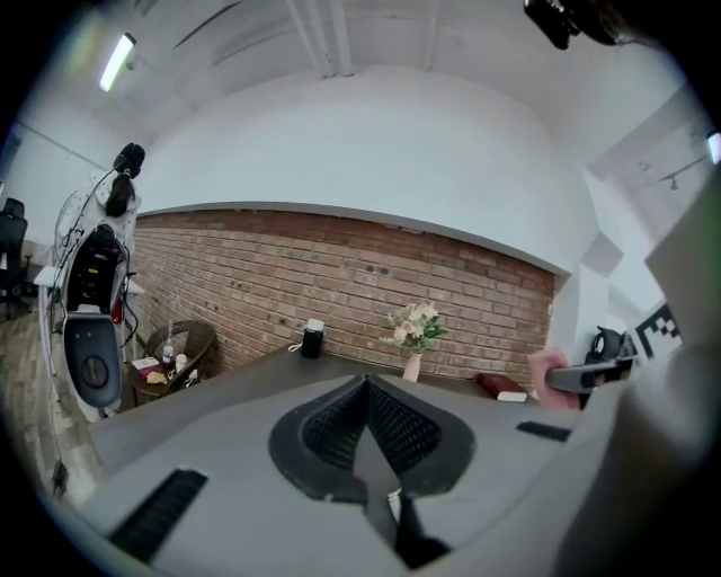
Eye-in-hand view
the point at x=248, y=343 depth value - 32.7 inches.
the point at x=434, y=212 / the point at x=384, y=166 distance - 12.9 inches.
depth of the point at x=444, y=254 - 30.9 inches.
